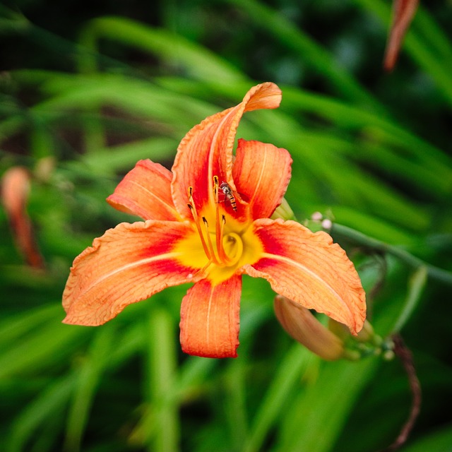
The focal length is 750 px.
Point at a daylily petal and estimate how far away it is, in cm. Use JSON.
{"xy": [214, 149], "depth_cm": 23.3}
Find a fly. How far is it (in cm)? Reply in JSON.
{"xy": [229, 195], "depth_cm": 23.2}
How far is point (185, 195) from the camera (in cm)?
24.1
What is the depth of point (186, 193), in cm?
24.1
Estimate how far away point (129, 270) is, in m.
0.23
